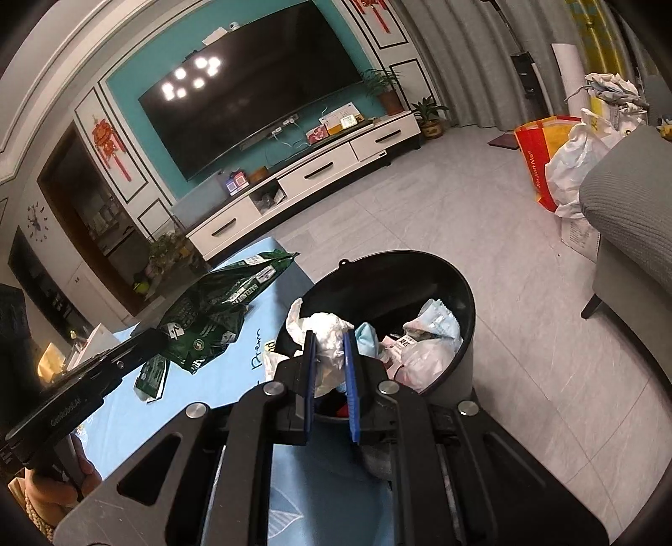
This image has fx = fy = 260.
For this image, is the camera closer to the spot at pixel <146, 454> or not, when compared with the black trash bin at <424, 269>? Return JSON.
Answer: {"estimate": true}
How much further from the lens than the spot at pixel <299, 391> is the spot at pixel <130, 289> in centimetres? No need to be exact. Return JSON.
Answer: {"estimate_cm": 244}
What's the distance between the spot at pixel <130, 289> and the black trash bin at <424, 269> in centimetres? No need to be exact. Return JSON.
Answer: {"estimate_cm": 345}
